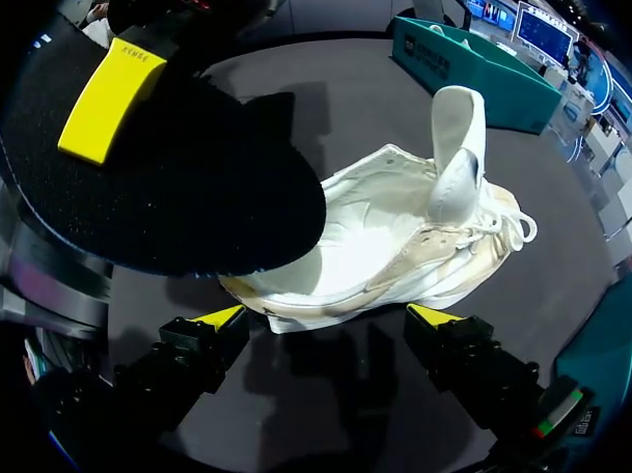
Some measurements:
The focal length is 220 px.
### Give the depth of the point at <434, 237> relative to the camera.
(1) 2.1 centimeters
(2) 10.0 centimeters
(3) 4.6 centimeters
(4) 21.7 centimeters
2

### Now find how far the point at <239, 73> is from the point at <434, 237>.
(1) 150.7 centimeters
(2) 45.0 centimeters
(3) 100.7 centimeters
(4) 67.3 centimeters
4

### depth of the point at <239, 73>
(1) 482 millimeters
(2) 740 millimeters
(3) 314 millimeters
1

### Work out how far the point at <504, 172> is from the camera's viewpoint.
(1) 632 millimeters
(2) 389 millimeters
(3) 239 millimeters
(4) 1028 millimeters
3

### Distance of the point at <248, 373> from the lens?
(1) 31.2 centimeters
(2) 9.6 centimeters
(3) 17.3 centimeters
3

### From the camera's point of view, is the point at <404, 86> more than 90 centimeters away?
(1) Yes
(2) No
2

